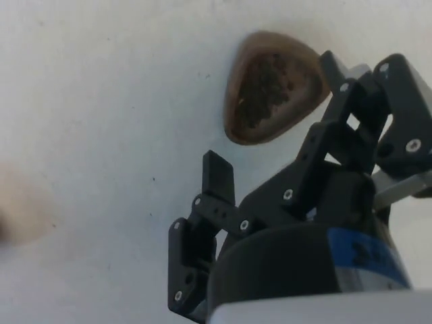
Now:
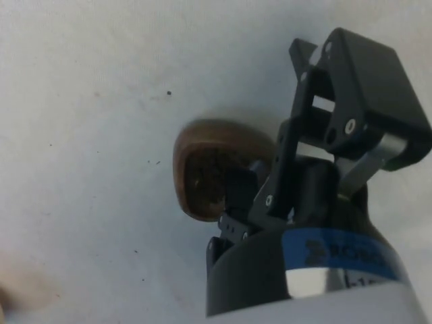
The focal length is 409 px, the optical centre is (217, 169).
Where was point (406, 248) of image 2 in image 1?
[407, 202]
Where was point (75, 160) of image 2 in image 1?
[127, 62]
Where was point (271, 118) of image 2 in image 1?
[329, 42]
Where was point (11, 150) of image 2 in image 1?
[65, 40]
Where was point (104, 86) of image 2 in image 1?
out of view
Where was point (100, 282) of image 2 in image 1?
[106, 213]
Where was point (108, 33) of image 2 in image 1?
out of view
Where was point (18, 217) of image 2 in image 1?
[45, 122]
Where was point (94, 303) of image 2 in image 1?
[91, 238]
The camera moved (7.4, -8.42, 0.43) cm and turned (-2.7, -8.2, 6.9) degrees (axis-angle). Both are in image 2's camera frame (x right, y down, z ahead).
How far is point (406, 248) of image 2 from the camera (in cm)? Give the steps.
Match in image 1: (407, 202)
Lens distortion: small
Without the rotation = (407, 202) rotated by (2.7, 8.2, -6.9) degrees = (485, 156)
Parallax in y = 156 - 248 = -92 px
Pixels from centre = 156 - 169 = -13 px
Depth = (focal length * move down - pixels from centre * move ahead) / parallax = (409 * (-8.42) - (-13) * 0.43) / (-92) = (-3443.78 - (-5.59)) / (-92) = -3438.19 / (-92) = 37.4 cm
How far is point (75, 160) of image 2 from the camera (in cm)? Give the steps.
Match in image 1: (127, 62)
Lens distortion: small
Without the rotation = (127, 62) rotated by (2.7, 8.2, -6.9) degrees = (173, 52)
Parallax in y = 52 - 160 = -108 px
Pixels from centre = 52 - 169 = -117 px
Depth = (focal length * move down - pixels from centre * move ahead) / parallax = (409 * (-8.42) - (-117) * 0.43) / (-108) = (-3443.78 - (-50.31)) / (-108) = -3393.47 / (-108) = 31.4 cm
